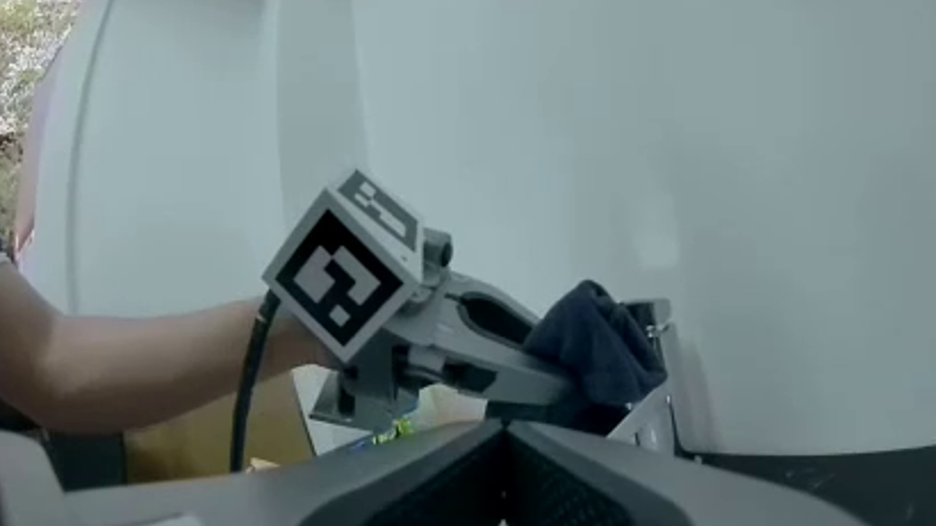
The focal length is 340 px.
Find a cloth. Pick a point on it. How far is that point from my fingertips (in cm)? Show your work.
Where the fingertips would meet: at (483, 422), depth: about 10.7 cm
Cloth: at (584, 335), depth: about 19.9 cm
Forward = object depth - fingertip depth = 19.9 - 10.7 = 9.2 cm
Right of the fingertips: about 5.4 cm
Down from the fingertips: about -0.8 cm
Total distance = sqrt(forward^2 + right^2 + down^2) = sqrt(9.2^2 + 5.4^2 + (-0.8)^2) = 10.7 cm
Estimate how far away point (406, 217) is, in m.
0.202
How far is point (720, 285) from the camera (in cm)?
28.9
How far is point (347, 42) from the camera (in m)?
0.740
